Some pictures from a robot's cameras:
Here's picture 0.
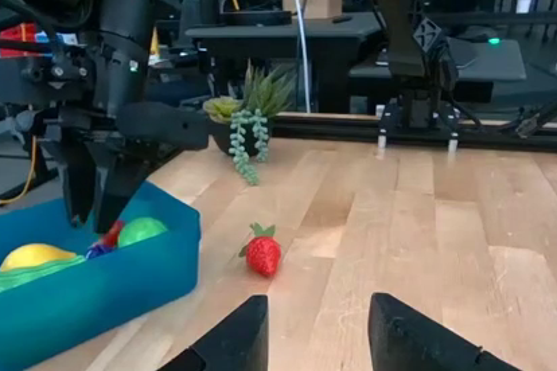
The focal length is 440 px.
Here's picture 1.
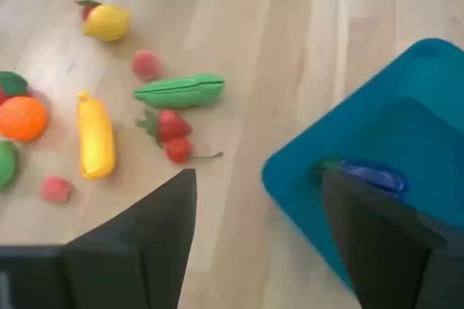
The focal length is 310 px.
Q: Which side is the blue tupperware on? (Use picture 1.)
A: right
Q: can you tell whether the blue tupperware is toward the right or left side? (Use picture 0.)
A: left
